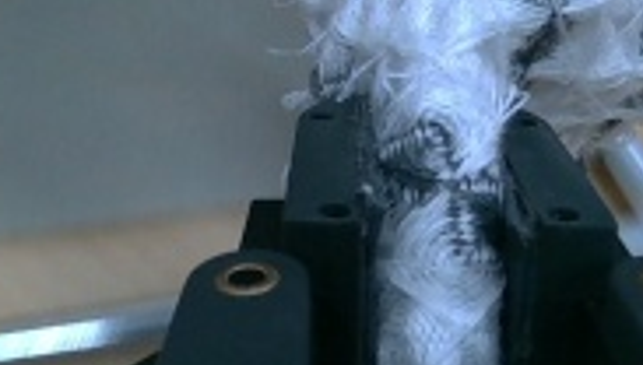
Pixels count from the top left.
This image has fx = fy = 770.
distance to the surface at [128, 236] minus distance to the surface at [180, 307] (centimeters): 11
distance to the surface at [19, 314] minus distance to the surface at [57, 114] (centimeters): -3
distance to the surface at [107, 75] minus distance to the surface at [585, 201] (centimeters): 13
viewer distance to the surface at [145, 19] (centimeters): 22
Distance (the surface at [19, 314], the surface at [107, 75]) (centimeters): 7
